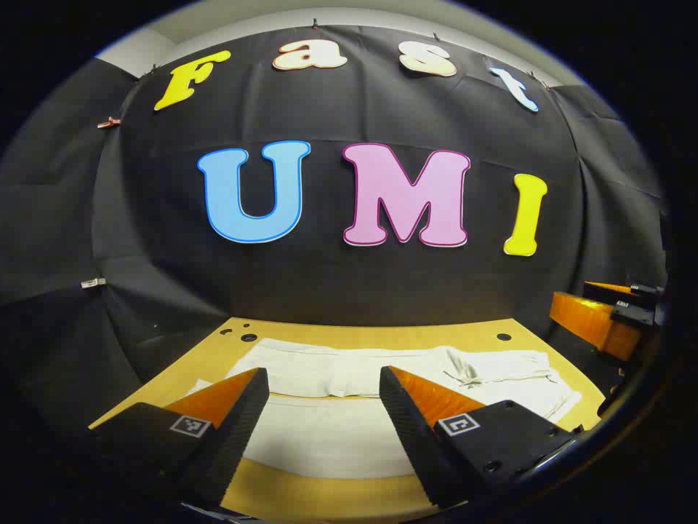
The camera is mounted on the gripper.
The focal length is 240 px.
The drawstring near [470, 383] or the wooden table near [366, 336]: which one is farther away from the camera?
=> wooden table
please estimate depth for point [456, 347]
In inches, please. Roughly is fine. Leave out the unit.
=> 24
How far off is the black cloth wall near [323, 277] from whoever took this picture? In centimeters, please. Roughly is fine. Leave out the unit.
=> 67
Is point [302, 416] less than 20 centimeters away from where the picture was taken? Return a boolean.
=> False
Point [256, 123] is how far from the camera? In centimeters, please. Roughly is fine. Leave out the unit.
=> 50
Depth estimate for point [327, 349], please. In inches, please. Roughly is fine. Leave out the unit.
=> 24
